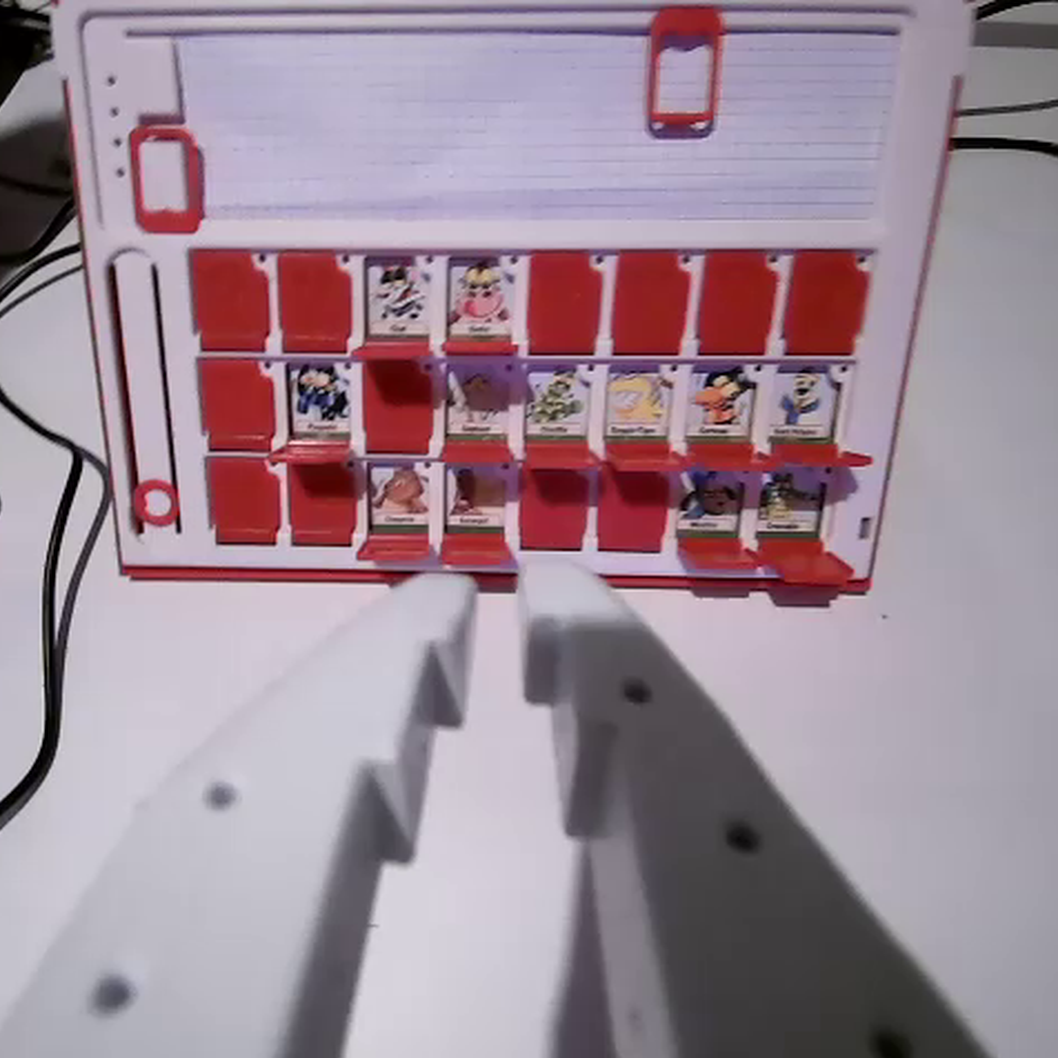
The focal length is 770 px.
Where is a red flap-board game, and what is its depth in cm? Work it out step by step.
Position in the image: (470, 287)
Edge pixels: (90, 294), (919, 294)
Apparent span = 919 - 90 = 829 px
True span ~ 30.3 cm
Depth = focal length * true span / apparent span = 770 * 30.3 / 829 = 28.1 cm
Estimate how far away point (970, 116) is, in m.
0.466
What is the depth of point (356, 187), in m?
0.275
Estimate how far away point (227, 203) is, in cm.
27.8
